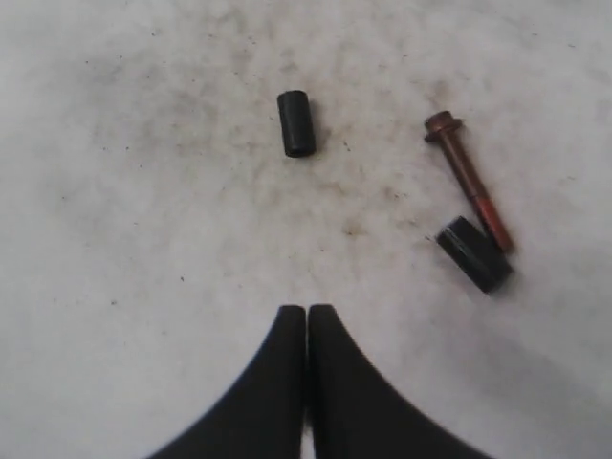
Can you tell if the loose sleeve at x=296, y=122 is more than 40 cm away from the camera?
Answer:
No.
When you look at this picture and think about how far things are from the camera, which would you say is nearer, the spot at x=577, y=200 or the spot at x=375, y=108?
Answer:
The spot at x=577, y=200.
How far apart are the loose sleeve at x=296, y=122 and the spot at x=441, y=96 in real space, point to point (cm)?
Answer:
8.0 cm.
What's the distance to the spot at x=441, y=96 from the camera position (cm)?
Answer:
25.6 cm.
